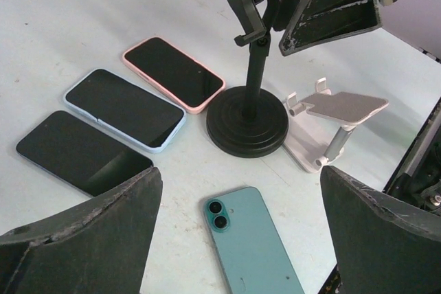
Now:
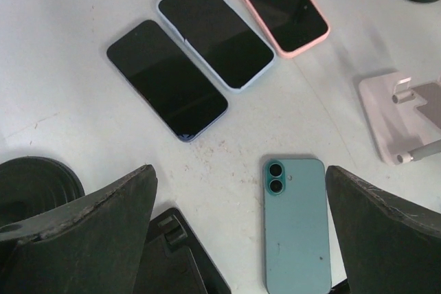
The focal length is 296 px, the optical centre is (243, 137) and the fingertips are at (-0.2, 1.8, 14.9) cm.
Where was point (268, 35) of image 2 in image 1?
[174, 98]
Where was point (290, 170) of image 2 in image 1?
[229, 203]
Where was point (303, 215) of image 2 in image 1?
[256, 241]
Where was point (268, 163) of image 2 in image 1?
[207, 203]
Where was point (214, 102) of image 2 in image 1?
[139, 165]
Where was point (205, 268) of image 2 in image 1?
out of view
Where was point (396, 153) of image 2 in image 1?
[314, 159]
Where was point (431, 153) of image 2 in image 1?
[338, 147]
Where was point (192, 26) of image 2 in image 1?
[103, 106]
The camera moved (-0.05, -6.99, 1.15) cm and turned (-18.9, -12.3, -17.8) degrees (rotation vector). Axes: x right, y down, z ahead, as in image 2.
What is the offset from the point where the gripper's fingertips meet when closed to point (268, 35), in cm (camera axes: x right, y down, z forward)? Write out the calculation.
Same point in image 1: (174, 98)
Lens distortion: small
Corrected for the turn = (174, 98) rotated by (18.9, 12.3, 17.8) degrees = (267, -18)
Shift in y = -18 - 35 = -53 px
Pixels from centre = -18 - 137 = -155 px
Depth = (focal length * move down - pixels from centre * move ahead) / shift = (296 * (-6.99) - (-155) * 1.15) / (-53) = (-2069.04 - (-178.25)) / (-53) = -1890.79 / (-53) = 35.7 cm
Right of the camera = (x - centre x) * depth / focal length = (268 - 243) * 35.7 / 296 = 3.0 cm
Down from the camera = (y - centre y) * depth / focal length = (35 - 137) * 35.7 / 296 = -12.3 cm
From the fingertips = (right, down, depth) - fingertips = (3.0, -12.3, 35.7) - (-0.2, 1.8, 14.9) = (3.2, -14.1, 20.8) cm
If I closed now, would that point be between the fingertips? no
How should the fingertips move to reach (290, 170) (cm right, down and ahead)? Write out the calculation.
Same point in image 1: (229, 203)
Lens distortion: small
Corrected for the turn = (229, 203) rotated by (18.9, 12.3, 17.8) degrees = (288, 108)
Shift in y = 108 - 170 = -62 px
Pixels from centre = 108 - 137 = -29 px
Depth = (focal length * move down - pixels from centre * move ahead) / shift = (296 * (-6.99) - (-29) * 1.15) / (-62) = (-2069.04 - (-33.35)) / (-62) = -2035.69 / (-62) = 32.8 cm
Right of the camera = (x - centre x) * depth / focal length = (290 - 243) * 32.8 / 296 = 5.2 cm
Down from the camera = (y - centre y) * depth / focal length = (170 - 137) * 32.8 / 296 = 3.7 cm
From the fingertips = (right, down, depth) - fingertips = (5.2, 3.7, 32.8) - (-0.2, 1.8, 14.9) = (5.4, 1.9, 17.9) cm
If I closed now, would that point be between the fingertips? no
